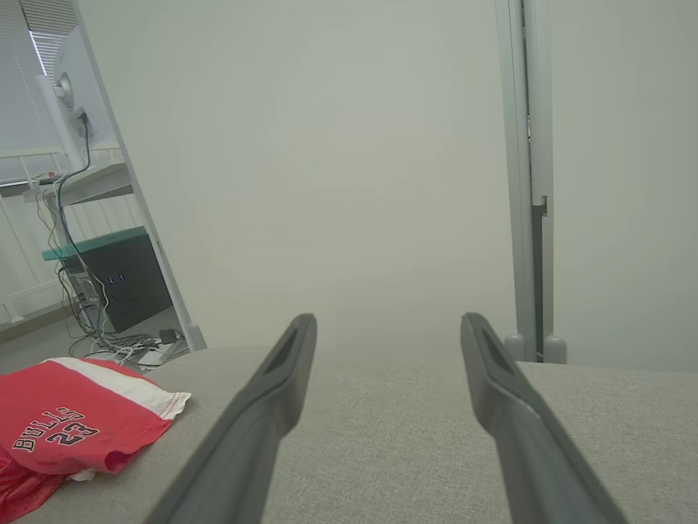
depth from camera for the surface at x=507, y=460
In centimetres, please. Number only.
6.6
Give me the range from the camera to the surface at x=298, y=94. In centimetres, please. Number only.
73.7
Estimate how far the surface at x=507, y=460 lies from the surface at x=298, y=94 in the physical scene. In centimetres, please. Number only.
77.5
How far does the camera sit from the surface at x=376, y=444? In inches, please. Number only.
11.4
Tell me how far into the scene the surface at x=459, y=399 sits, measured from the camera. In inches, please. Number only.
13.0
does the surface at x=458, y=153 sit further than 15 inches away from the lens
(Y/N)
Y
